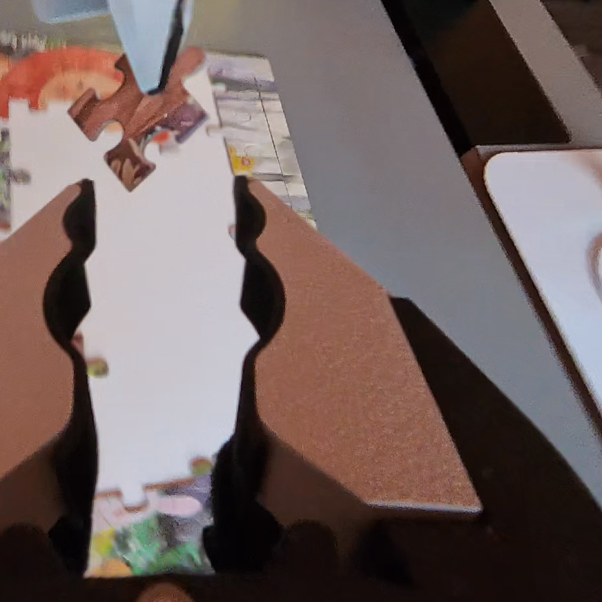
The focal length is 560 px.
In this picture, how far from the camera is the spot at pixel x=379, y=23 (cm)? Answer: 42.8
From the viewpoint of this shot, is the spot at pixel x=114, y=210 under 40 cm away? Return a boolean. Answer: True
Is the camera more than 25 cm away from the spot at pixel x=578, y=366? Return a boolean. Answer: True
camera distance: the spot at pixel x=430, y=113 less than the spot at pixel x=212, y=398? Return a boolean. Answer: False
